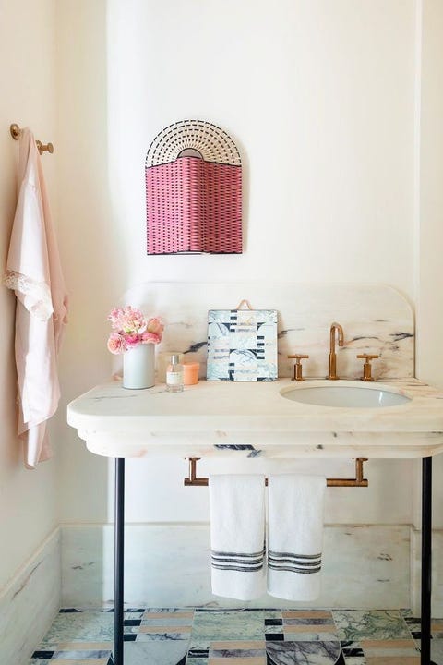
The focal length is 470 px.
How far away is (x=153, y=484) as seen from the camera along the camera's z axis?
1.85 m

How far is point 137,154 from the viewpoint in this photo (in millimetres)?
1830

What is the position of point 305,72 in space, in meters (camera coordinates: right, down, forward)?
(0.32, -1.01, 1.81)

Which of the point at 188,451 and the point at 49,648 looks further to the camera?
the point at 49,648

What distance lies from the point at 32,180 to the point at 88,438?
0.82m

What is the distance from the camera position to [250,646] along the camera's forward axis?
5.25ft

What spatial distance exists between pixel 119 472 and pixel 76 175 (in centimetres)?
116

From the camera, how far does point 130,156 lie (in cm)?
183

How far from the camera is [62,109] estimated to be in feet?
6.00

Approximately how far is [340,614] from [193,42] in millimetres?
2262

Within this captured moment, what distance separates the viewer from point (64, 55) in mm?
1812

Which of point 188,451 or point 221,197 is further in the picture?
point 221,197

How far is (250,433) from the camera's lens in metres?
1.25

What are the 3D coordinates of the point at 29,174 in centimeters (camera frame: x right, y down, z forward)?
(-60, -50, 146)

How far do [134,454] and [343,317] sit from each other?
0.98 metres

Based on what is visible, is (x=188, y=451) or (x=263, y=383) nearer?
(x=188, y=451)

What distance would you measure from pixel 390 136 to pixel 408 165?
0.13m

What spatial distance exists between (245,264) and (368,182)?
0.58 metres

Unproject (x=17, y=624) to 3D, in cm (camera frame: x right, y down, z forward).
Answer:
(-64, 92, 148)

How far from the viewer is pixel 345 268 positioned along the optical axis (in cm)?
184

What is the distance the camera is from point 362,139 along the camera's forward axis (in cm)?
182
